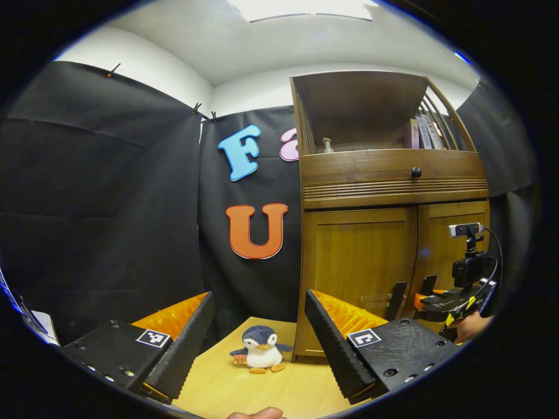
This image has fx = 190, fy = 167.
> From the camera's point of view, which is nearer: the toy penguin seen at (261, 349) or the surface at (265, 80)?
The toy penguin seen at (261, 349)
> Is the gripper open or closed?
The gripper is open.
> Which is at a greater distance from the camera, the surface at (151, 153) or the surface at (377, 274)?
The surface at (151, 153)
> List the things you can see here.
There is a toy penguin, a light wooden table, a brown wooden cabinet with books, colourful letters, black cloth and two gripper fingers.
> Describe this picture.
A wide-angle view between two black and orange gripper fingers shows a small plush penguin on a wooden table, with a brown cabinet and black cloth with big letters behind it.
> does the cabinet seen at (389, 233) exceed 70 cm in distance from the camera
Nope
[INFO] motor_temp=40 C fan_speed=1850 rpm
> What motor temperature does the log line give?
The motor temperature is 40 C.
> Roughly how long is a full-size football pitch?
About 105 metres
> is the surface at (292, 78) behind the surface at (250, 272) depth-wise
Nope
